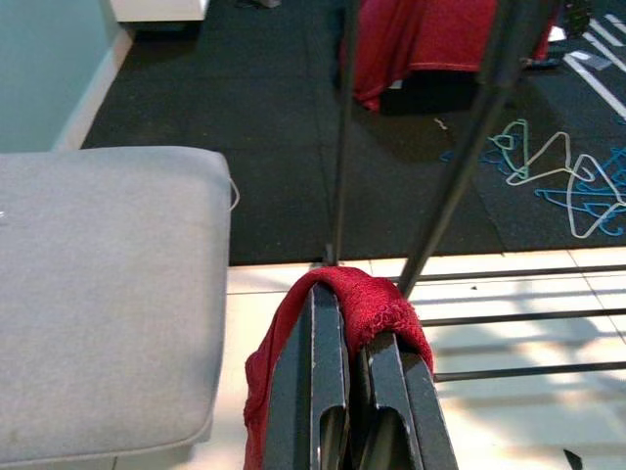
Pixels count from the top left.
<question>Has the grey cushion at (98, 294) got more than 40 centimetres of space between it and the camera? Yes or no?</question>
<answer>Yes.</answer>
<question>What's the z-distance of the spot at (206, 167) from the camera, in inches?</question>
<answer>30.0 inches.</answer>
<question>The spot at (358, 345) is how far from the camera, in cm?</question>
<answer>7.8 centimetres.</answer>
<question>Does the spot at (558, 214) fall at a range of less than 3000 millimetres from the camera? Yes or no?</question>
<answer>Yes.</answer>
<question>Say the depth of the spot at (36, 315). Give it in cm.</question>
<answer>53.7 centimetres.</answer>
